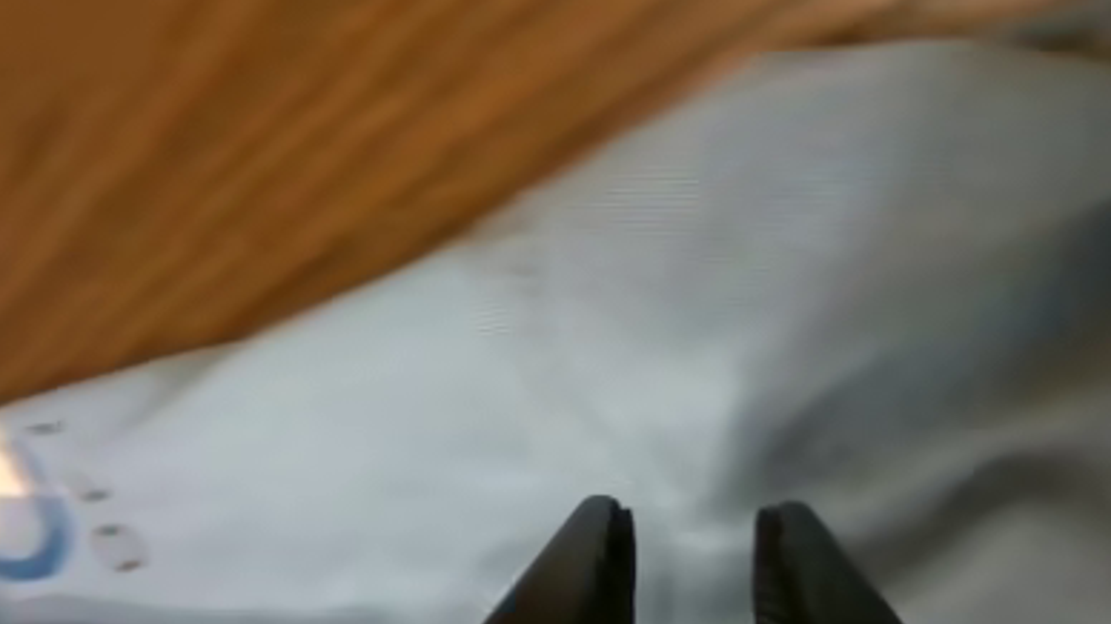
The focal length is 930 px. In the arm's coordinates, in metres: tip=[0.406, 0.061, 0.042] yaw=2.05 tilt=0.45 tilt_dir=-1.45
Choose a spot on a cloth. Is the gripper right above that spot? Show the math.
Cloth: pixel (1020, 287)
Going straight down, the gripper lands at: (827, 362)
Offset right in the image ≈ 0.025 m
Offset up in the image ≈ 0.016 m
Image right, in the arm's axes = (cos(yaw), sin(yaw)) = (cos(2.05), sin(2.05)) = (-0.461, 0.887)
Image up, in the arm's axes = (-sin(yaw), cos(yaw)) = (-0.887, -0.461)
Move = offset right × image right + offset up × image up = 0.025 × (-0.461, 0.887) + 0.016 × (-0.887, -0.461) = (-0.026, 0.015) m
Target = tip + move = (0.406, 0.061) + (-0.026, 0.015) = (0.380, 0.076) m
Distance to move = √((-0.026)² + 0.015²) = 0.030 m
Lined up (within 0.02 m)? 0.030 ≥ 0.02, so no
